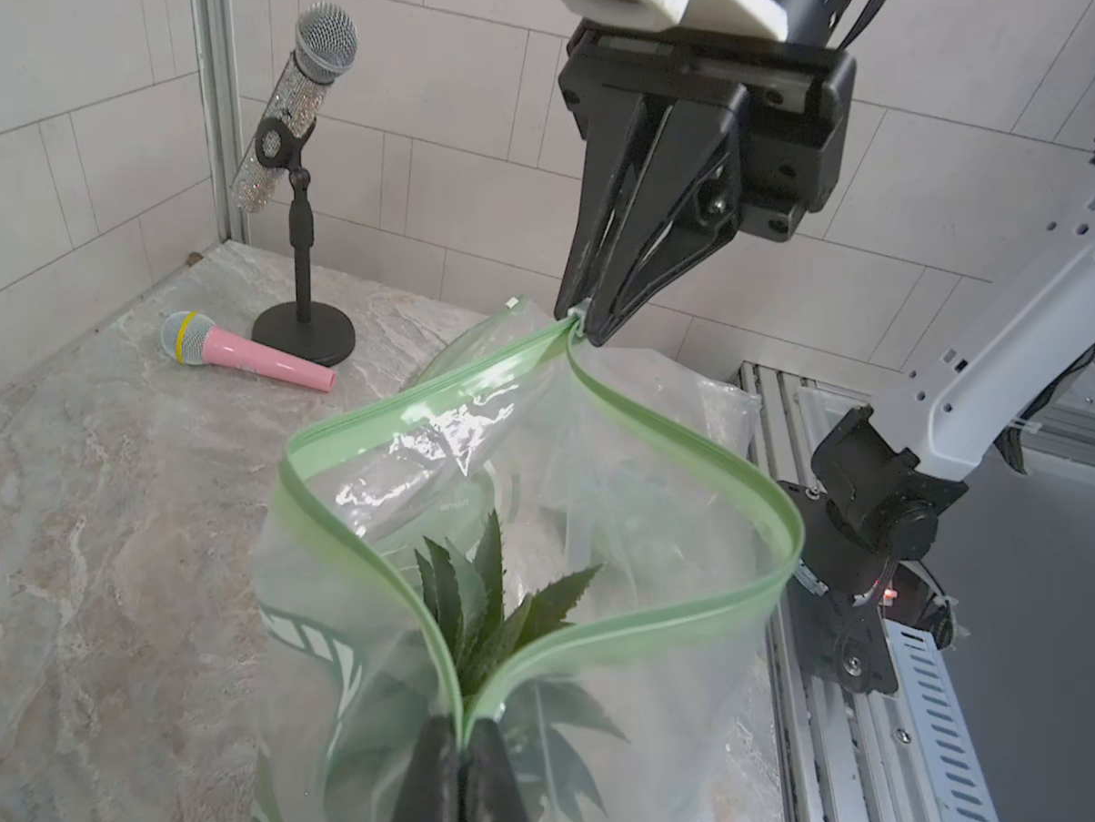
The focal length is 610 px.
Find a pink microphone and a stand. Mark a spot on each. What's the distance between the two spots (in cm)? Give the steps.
Pink microphone: at (193, 338), depth ≈ 60.7 cm
Stand: at (302, 327), depth ≈ 68.3 cm
Offset in the image plane ≈ 8.9 cm
Depth offset = 68.3 - 60.7 = 7.6 cm
Straight-line distance = √(offset in the image plane² + depth offset²) = √(8.9² + 7.6²) = 11.7 cm
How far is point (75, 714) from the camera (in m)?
0.375
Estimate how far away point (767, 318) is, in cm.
75.7
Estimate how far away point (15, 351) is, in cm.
59.1
